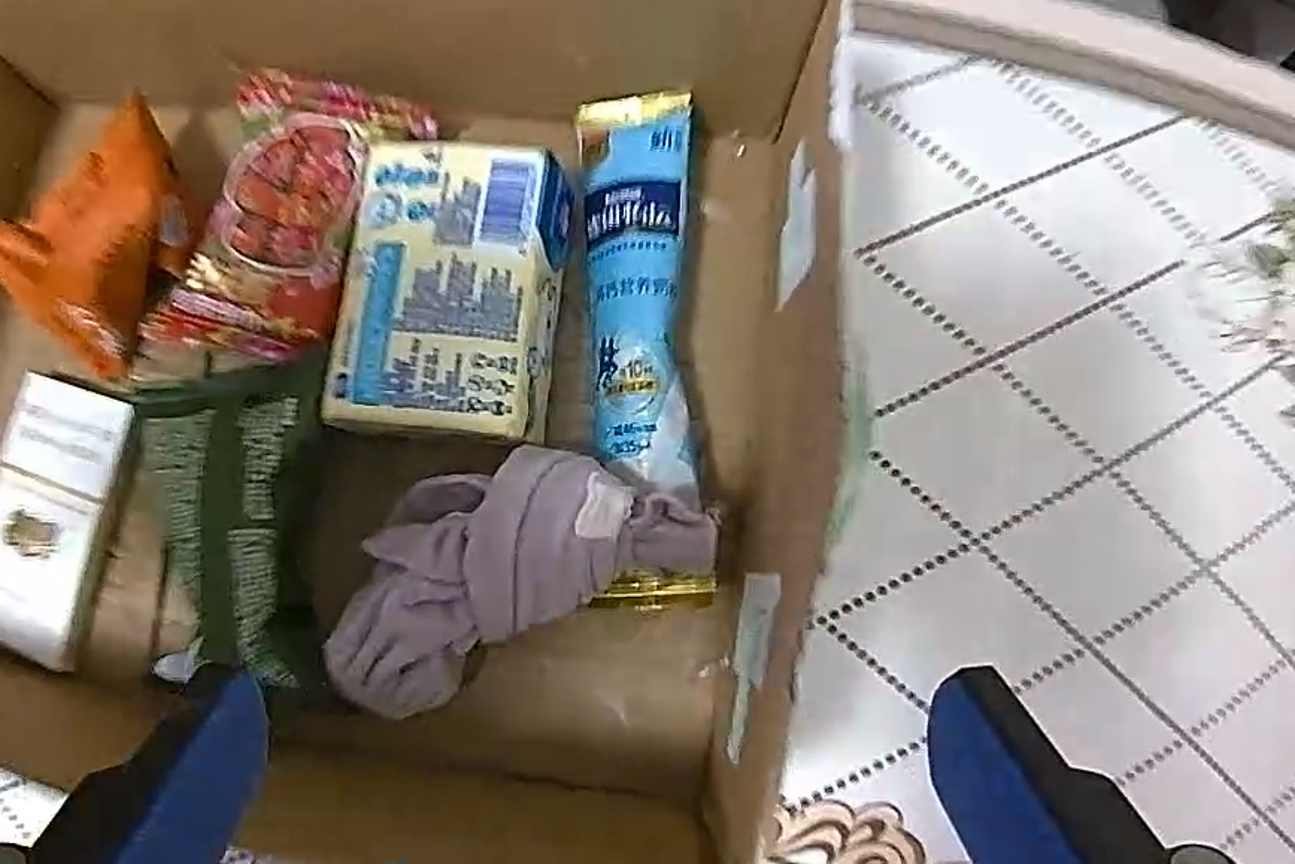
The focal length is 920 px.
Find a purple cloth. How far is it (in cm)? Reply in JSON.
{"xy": [479, 560], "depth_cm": 26.2}
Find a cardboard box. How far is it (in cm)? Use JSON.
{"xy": [579, 776], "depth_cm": 29.1}
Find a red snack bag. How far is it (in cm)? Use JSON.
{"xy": [264, 284], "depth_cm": 30.5}
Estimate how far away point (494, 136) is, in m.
0.34
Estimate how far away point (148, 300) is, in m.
0.32
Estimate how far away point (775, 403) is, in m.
0.28
